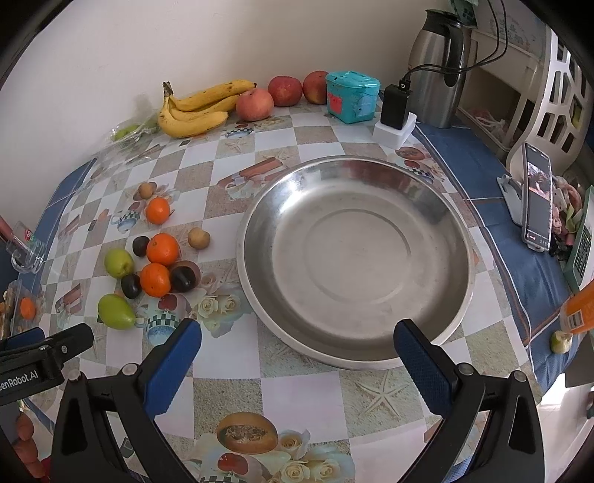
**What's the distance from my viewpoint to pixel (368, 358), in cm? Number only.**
15.0

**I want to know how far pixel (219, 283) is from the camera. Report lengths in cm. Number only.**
22.1

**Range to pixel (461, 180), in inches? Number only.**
10.7

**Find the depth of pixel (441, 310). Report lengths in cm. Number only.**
17.5

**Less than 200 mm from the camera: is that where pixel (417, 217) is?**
Nope.

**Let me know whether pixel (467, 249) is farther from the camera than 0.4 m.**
Nope.

